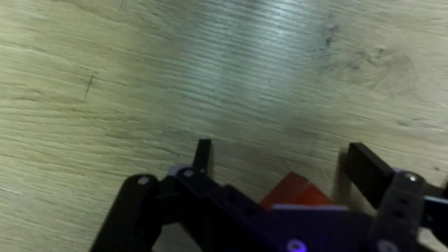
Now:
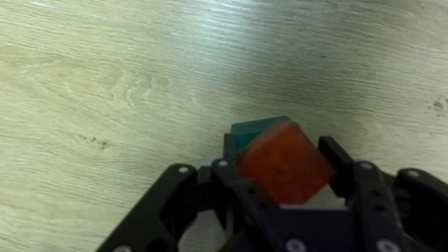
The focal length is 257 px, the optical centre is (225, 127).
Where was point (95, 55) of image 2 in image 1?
out of view
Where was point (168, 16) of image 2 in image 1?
out of view
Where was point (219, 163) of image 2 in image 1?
on the gripper
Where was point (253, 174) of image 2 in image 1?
moved
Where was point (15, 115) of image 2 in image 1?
out of view
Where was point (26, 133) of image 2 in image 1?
out of view
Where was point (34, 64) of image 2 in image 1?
out of view
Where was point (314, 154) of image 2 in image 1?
moved
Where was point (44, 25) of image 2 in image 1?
out of view
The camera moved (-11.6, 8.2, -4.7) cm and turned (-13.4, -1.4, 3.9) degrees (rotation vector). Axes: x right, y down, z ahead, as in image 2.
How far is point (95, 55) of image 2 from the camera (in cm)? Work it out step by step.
Same point in image 1: out of view, so can't triangulate
Estimated depth ≈ 22.3 cm
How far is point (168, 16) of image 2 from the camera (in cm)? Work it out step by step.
Same point in image 1: out of view, so can't triangulate
Estimated depth ≈ 21.6 cm
